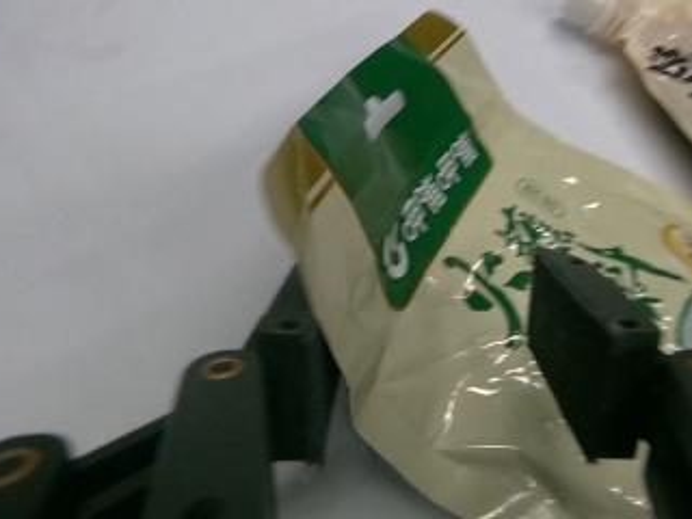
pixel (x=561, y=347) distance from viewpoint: 0.080m.
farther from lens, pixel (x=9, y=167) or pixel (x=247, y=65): Pixel (x=247, y=65).
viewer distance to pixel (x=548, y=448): 0.088m.
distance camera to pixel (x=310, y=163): 0.084m.
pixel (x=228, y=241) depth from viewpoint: 0.136m.
